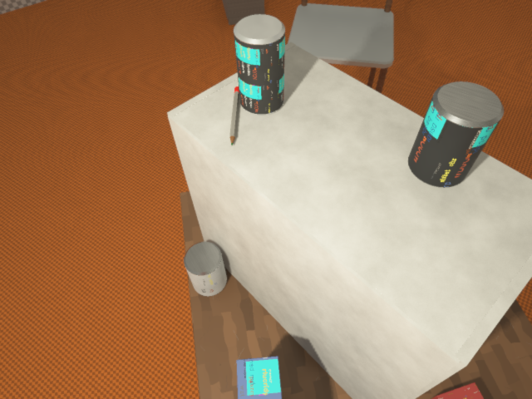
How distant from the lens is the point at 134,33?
8.407 feet

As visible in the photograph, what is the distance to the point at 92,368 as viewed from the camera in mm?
1347

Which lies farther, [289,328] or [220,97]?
[289,328]

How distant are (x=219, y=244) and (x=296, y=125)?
0.331 m

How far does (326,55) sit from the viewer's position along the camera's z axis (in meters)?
1.607

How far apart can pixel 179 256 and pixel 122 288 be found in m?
0.246

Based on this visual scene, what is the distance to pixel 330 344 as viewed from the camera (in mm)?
631

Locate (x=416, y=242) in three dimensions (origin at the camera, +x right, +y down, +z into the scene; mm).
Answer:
(173, 49, 451)

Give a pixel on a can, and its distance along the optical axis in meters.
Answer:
[260, 63], 0.507 meters

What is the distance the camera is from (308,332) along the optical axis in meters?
0.684

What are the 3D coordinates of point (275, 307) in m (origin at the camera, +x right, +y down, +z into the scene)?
(0.018, 0.207, 0.754)

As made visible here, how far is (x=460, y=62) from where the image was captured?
231.0 centimetres

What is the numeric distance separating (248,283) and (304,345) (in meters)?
0.160

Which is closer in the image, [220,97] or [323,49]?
[220,97]

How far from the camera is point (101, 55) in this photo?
2428 millimetres

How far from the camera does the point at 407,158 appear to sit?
527mm

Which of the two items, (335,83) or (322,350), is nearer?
(335,83)

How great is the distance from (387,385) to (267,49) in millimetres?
477
